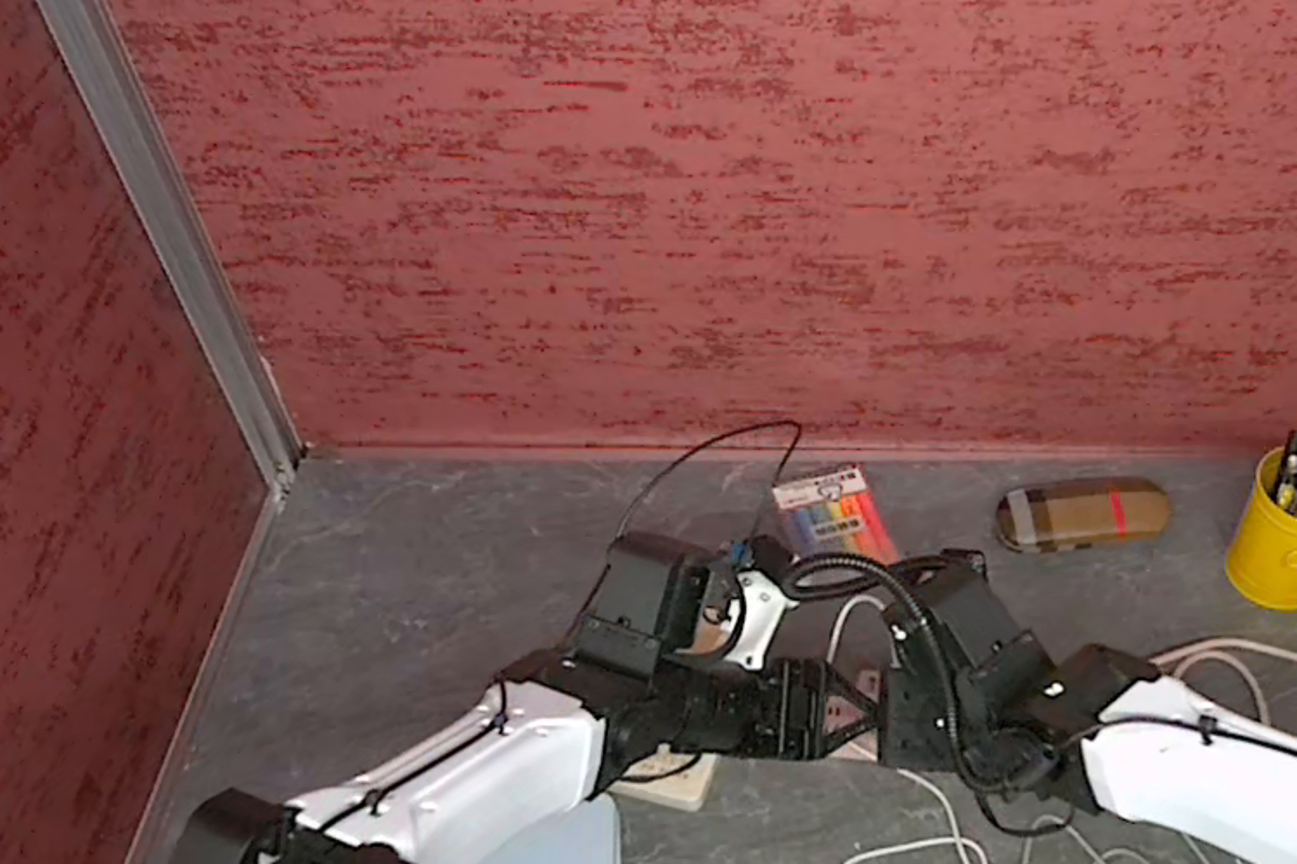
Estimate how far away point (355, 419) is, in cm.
124.2
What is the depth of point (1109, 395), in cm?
119.6
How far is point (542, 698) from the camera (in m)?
0.649
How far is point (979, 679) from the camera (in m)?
0.698
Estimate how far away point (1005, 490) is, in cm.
117.8
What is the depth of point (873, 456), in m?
1.256
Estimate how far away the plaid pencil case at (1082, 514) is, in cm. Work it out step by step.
Opposite edges: (992, 524), (1172, 505)
Real span: about 17.6 cm
Apparent span = sqrt((1172 - 992)^2 + (524 - 505)^2) = 181 px
Focal length: about 1250 px
Distance from the camera = focal length * real span / apparent span = 1250 * 17.6 / 181 = 121.5 cm
